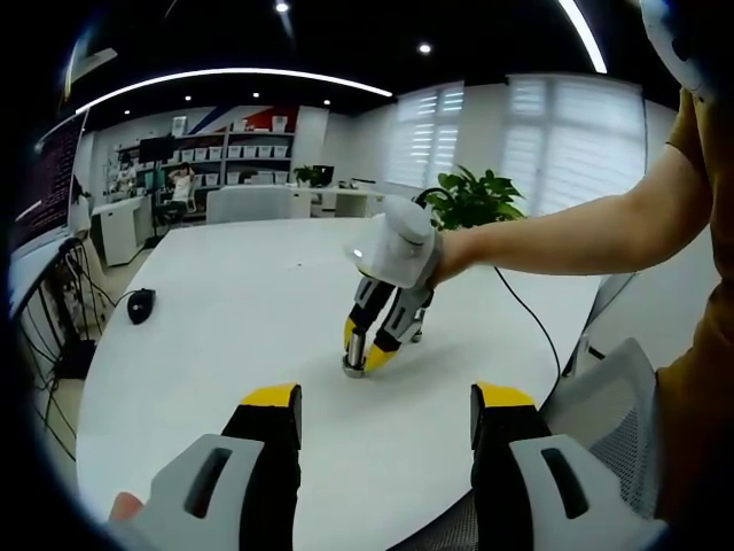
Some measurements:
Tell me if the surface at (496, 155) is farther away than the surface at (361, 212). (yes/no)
No.

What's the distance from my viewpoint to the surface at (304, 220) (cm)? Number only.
109.1

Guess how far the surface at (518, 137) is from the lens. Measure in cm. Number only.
199.6

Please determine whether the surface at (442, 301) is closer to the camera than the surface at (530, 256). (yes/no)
No.

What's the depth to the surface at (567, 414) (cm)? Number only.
23.7

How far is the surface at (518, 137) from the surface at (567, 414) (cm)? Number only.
280.2

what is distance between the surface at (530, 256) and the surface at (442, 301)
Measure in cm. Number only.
31.3

